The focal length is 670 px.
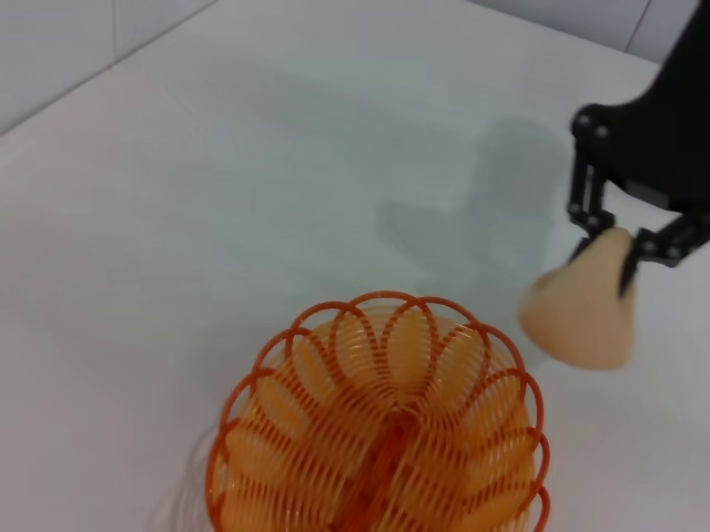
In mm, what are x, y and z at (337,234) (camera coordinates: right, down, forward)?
(-6, -23, 444)

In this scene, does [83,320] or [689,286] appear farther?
[689,286]

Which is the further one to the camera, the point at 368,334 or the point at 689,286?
the point at 689,286

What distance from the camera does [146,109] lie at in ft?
1.649

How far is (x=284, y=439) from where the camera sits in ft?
1.025

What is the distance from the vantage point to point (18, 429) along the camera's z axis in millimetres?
307

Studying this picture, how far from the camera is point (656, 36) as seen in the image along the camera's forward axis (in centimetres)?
74.0

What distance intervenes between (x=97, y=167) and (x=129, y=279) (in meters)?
0.104

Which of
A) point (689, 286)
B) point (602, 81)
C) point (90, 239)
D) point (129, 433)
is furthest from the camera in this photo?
point (602, 81)

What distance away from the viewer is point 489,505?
0.989 ft

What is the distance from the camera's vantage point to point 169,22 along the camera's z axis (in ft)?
1.899

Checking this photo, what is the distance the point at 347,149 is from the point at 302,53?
144 mm

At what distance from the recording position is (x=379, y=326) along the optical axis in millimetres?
356

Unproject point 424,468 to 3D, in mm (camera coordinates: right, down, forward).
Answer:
(36, 93, 317)

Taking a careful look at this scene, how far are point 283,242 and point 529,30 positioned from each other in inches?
18.39

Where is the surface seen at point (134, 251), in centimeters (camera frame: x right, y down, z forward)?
(-12.5, -1.1, 39.9)

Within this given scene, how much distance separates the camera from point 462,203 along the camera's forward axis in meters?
0.493

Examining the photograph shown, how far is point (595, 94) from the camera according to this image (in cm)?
65.8

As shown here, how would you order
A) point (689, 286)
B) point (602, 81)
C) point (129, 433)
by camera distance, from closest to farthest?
1. point (129, 433)
2. point (689, 286)
3. point (602, 81)

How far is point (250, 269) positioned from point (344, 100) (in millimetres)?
222

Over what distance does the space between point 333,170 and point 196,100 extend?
0.125 meters

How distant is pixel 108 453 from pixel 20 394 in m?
0.053

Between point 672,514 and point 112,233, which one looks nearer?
point 672,514
